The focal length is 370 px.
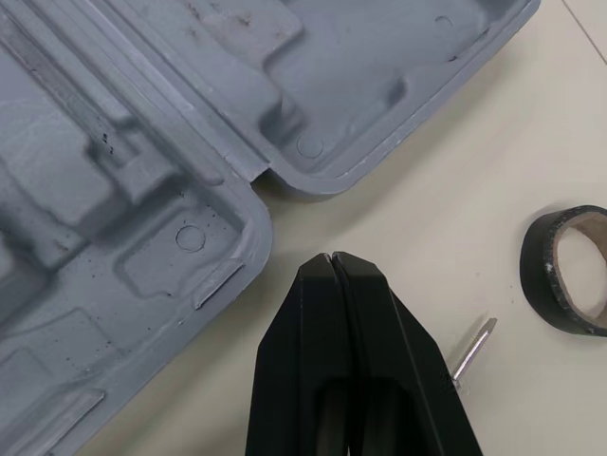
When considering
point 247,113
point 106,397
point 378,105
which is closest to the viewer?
point 106,397

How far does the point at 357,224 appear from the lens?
124 mm

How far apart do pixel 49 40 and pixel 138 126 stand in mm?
34

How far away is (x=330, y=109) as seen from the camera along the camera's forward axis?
0.129 m

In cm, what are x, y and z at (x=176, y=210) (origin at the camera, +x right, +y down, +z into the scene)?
(-3.6, -0.7, 10.5)

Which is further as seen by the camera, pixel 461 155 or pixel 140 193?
pixel 461 155

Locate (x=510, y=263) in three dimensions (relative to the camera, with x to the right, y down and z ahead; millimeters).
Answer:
(76, 11, 134)

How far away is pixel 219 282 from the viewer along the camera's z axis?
9.1 cm

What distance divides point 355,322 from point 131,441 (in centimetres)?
7.3

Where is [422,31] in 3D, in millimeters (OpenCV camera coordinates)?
(47, -79, 143)

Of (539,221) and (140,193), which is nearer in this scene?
(140,193)

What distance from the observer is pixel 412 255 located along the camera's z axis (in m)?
0.126

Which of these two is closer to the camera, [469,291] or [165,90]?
[165,90]

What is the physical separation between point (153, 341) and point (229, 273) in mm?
24

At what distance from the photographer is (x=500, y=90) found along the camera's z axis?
149 millimetres

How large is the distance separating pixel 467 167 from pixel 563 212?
0.119ft

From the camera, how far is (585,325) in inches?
4.67

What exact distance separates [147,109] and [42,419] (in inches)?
3.25

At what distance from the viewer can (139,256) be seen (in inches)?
4.05

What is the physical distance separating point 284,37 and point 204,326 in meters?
0.100

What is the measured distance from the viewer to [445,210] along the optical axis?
0.133 meters

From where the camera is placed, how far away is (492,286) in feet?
0.427

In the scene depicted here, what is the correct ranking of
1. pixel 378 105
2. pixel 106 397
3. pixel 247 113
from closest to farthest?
pixel 106 397 < pixel 247 113 < pixel 378 105
